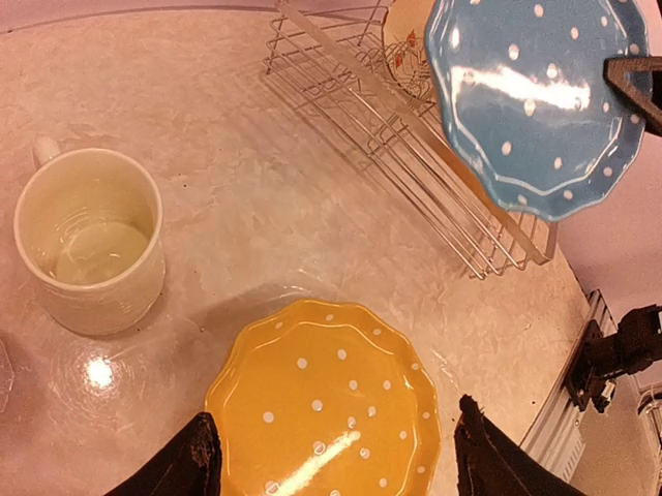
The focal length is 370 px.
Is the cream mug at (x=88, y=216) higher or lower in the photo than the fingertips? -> Higher.
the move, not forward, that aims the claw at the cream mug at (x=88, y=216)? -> 17.8 cm to the left, then 0.9 cm up.
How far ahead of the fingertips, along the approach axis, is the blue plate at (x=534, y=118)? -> 13.6 cm.
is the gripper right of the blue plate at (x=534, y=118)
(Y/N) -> N.
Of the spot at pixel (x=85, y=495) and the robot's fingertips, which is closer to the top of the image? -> The robot's fingertips.
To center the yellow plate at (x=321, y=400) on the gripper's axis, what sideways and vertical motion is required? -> 0.8 cm to the left, then 11.6 cm down.
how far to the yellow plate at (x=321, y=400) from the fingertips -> 16.0 cm.
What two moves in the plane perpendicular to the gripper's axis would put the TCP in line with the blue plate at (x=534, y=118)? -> 11.9 cm to the right, then 7.5 cm up.
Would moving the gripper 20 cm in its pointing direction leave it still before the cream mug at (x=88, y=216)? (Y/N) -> N.
